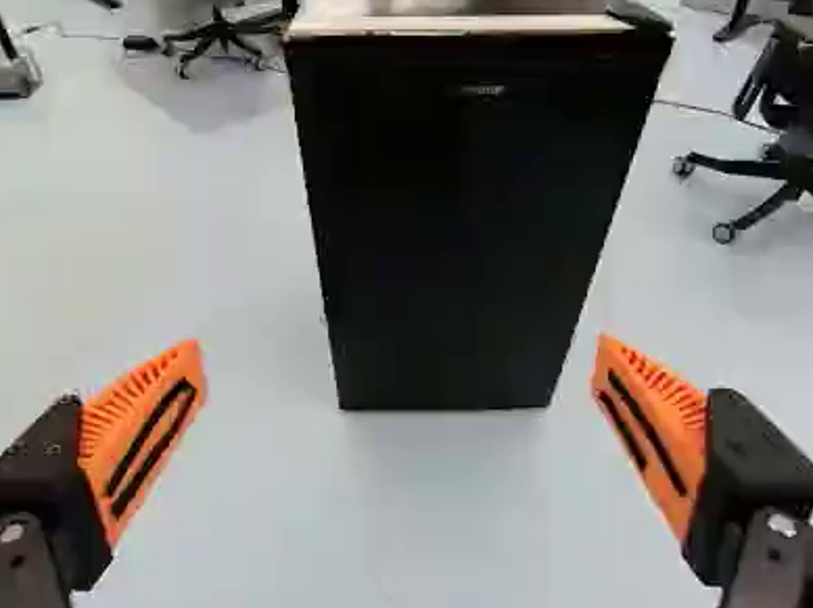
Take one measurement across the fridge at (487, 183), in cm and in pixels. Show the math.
Physical span ≈ 46.3 cm
Opposite edges: (304, 189), (626, 179)
Span in the image = √((626 − 304)² + (189 − 179)²) = 322 px
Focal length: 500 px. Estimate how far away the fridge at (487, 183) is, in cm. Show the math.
Distance = focal length × physical span / span in the image = 500 × 46.3 / 322 = 71.9 cm
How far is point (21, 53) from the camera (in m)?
2.39
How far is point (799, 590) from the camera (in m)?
0.09
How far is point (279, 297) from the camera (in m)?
1.37
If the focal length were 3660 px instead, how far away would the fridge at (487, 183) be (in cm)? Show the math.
Distance = focal length × physical span / span in the image = 3660 × 46.3 / 322 = 526.3 cm
